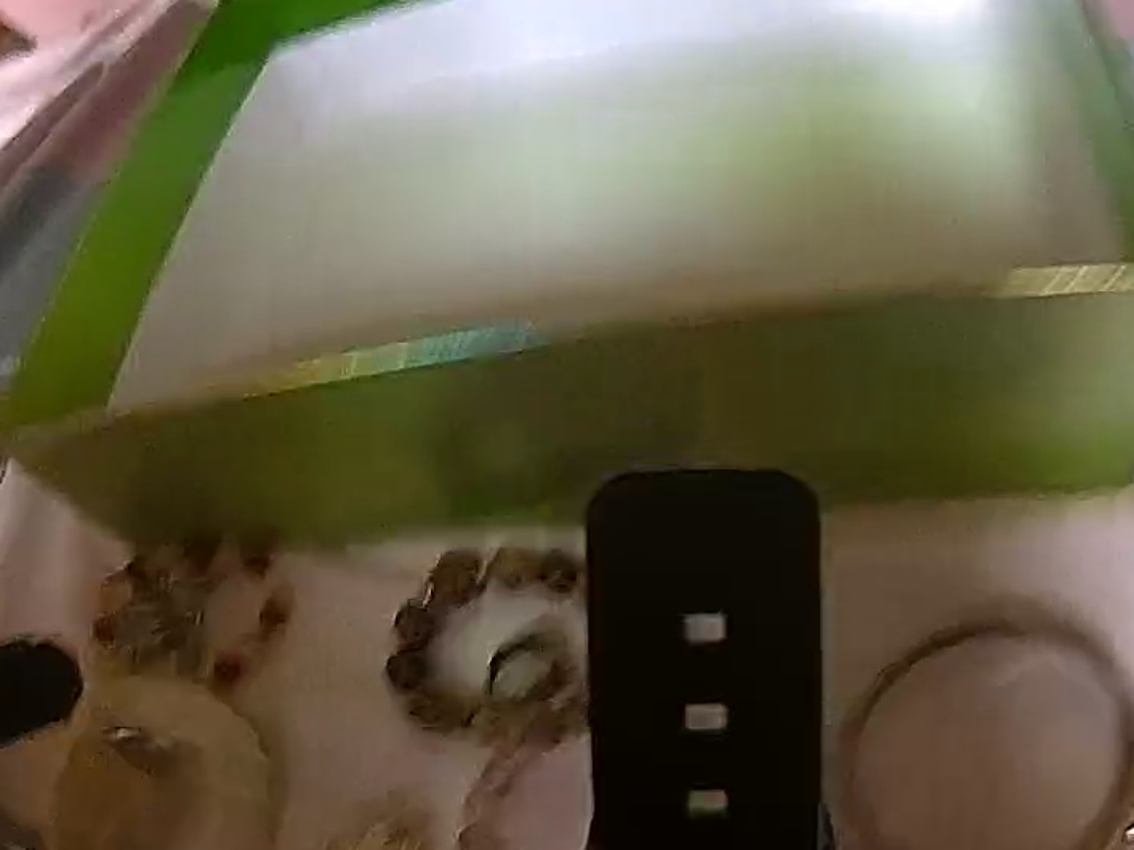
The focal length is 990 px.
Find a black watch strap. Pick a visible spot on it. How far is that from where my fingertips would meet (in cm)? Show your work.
Where the fingertips would meet: pixel (723, 836), depth ≈ 12.9 cm
Black watch strap: pixel (700, 677), depth ≈ 8.6 cm
Ahead = object depth - fingertip depth = 8.6 - 12.9 = -4.3 cm
Right of the fingertips ≈ -0.2 cm
Down from the fingertips ≈ -2.7 cm
Distance = √(ahead² + right² + down²) = √((-4.3)² + (-0.2)² + (-2.7)²) = 5.1 cm
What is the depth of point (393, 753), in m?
0.221
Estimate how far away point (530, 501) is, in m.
0.224
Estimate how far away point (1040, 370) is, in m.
0.172
